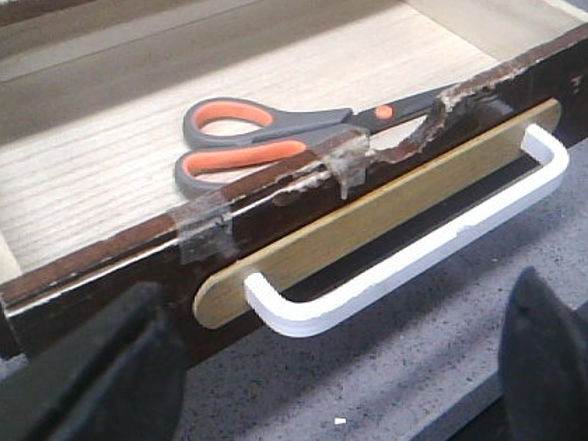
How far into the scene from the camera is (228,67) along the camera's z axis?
414mm

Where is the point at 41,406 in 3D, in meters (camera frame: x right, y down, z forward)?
(-0.027, 0.020, 0.078)

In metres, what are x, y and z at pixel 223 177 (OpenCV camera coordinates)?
(-0.035, -0.021, 0.340)

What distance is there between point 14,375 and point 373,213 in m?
0.206

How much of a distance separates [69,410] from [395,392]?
326 millimetres

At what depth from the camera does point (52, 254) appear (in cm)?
31.1

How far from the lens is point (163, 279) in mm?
236

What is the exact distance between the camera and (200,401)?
395 mm

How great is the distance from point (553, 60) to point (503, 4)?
10.9cm

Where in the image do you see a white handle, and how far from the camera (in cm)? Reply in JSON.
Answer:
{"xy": [423, 244], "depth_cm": 26.8}

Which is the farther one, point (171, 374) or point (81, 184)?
point (81, 184)

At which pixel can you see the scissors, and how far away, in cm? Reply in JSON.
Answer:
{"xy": [294, 137], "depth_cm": 35.3}

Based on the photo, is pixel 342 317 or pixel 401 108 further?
pixel 401 108

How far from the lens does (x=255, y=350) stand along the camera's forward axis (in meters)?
0.416

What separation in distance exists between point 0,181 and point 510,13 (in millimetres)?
291

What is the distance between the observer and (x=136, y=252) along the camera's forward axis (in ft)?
0.734

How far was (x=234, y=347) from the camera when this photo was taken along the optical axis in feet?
1.372

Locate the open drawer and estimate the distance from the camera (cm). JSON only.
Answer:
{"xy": [79, 98], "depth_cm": 39.4}

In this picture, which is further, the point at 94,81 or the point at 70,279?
the point at 94,81

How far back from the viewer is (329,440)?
37.2cm
